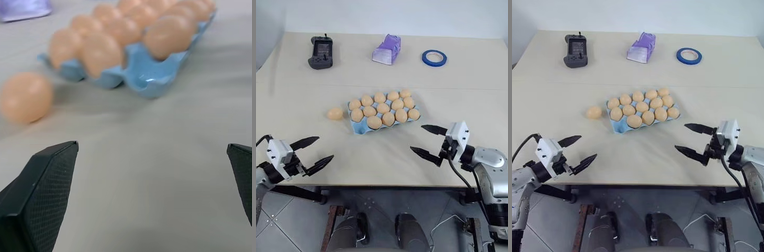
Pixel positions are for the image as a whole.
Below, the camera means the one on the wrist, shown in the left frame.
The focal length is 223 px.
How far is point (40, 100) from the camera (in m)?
0.182
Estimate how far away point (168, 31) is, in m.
0.235
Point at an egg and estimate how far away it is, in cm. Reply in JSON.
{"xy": [26, 97], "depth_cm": 17.7}
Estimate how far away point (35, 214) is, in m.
0.061
